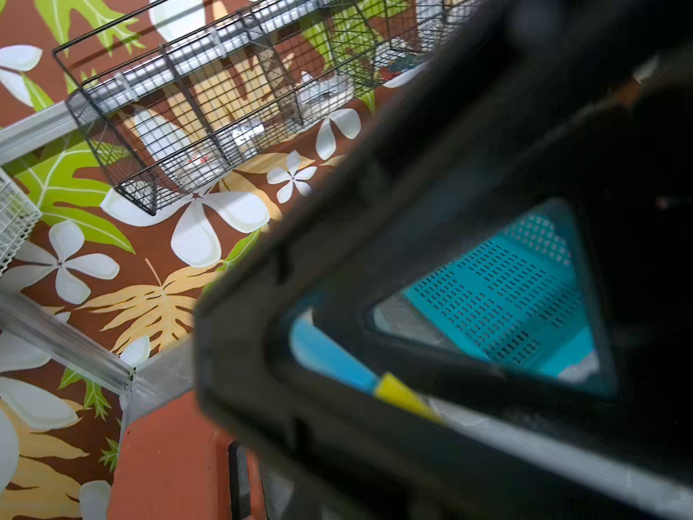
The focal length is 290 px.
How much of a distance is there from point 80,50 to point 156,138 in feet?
0.379

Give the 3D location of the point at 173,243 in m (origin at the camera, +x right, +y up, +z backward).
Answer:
(-0.315, 0.028, -0.518)

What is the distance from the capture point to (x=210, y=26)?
0.372 metres

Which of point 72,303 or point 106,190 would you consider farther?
point 72,303

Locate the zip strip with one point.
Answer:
(325, 351)

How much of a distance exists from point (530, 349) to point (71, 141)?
667 millimetres

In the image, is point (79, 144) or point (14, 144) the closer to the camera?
point (14, 144)

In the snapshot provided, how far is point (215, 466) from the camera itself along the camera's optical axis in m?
0.349

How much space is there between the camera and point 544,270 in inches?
18.08

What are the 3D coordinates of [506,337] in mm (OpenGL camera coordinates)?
(216, -98, -405)

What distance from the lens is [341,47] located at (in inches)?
18.89

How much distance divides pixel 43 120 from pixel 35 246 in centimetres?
19.1

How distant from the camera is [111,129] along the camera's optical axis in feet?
1.266

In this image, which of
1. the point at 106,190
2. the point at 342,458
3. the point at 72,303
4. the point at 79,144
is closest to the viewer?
the point at 342,458

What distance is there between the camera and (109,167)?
0.411 metres

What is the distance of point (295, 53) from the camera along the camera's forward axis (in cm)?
45.8

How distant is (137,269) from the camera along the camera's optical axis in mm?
510

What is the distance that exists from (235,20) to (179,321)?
1.700 ft
